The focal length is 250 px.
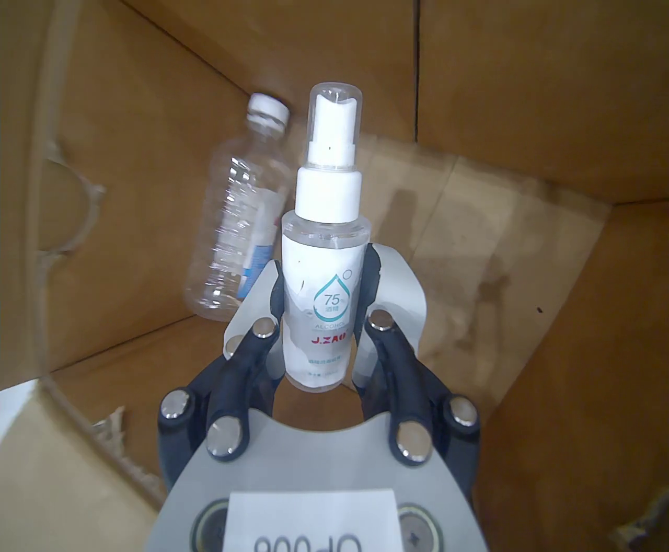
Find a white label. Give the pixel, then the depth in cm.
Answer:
(325, 313), 10.8 cm

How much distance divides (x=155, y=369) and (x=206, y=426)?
0.156 metres

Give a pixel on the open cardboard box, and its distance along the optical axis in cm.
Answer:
[522,104], 10.3 cm

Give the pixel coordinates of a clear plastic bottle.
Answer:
(240, 219)

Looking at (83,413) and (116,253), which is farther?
(116,253)

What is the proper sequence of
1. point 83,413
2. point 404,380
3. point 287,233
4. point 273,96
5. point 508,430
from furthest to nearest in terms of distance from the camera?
1. point 273,96
2. point 508,430
3. point 83,413
4. point 287,233
5. point 404,380

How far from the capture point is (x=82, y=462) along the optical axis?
120mm

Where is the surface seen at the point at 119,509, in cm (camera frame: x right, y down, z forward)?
(-9.9, 11.7, 11.0)

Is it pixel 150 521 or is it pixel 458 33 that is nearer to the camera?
pixel 458 33

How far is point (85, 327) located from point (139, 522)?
0.420 ft

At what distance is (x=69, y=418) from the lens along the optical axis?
131 mm

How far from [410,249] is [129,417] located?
0.219m

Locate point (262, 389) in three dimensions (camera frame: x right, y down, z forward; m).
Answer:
(-0.019, 0.037, 0.076)

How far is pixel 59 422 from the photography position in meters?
0.130

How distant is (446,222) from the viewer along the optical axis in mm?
190

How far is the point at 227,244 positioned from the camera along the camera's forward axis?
0.206m

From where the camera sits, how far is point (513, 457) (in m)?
0.145

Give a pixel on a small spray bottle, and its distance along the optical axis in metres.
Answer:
(325, 230), 0.097 metres

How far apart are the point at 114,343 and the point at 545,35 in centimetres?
29.2

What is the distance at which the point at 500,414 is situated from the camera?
18.0cm

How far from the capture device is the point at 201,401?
2.84 inches

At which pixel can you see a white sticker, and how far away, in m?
[313,516], 0.045 m
